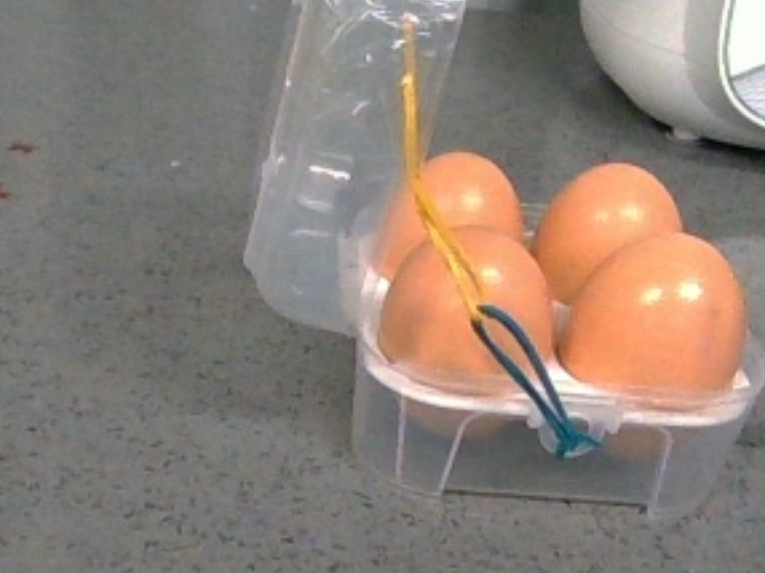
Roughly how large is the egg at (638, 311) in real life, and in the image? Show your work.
Actual size ≈ 4.1 cm
Endpoints: (571, 311), (744, 311)
Size in the image = 744 - 571 = 173 px
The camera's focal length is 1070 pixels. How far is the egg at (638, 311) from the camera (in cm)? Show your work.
Distance from the camera = focal length × actual size / size in the image = 1070 × 4.1 / 173 = 25.4 cm
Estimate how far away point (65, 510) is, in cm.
25.9
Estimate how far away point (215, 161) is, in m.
0.454
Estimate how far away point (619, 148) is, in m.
0.490
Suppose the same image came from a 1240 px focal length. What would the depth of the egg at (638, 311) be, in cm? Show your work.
Distance from the camera = focal length × actual size / size in the image = 1240 × 4.1 / 173 = 29.4 cm
